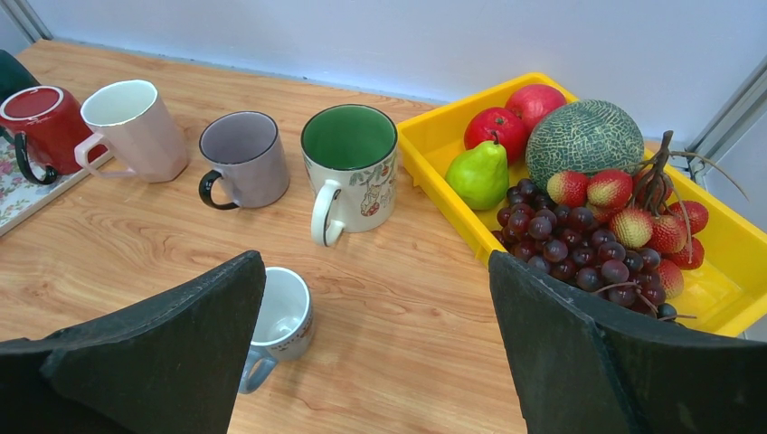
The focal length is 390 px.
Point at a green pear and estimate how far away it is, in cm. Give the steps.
Location: (478, 171)
Edges: (463, 152), (504, 196)
Apparent span = sqrt((504 - 463)^2 + (196 - 152)^2) = 60 px
Actual span: about 7.0 cm
Depth = focal length * actual span / apparent span = 390 * 7.0 / 60 = 45.5 cm
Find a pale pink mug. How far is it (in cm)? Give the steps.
Location: (131, 103)
Edges: (128, 176), (139, 80)
Apparent span = sqrt((139 - 128)^2 + (176 - 80)^2) = 97 px
Actual span: about 11.9 cm
Depth = focal length * actual span / apparent span = 390 * 11.9 / 97 = 47.8 cm
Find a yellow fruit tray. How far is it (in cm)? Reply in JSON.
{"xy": [723, 297], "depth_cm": 40.5}
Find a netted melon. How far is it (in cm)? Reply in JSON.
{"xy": [587, 140], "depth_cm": 39.2}
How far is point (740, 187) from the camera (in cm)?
47.7
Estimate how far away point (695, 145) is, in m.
0.560
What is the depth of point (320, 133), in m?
0.435
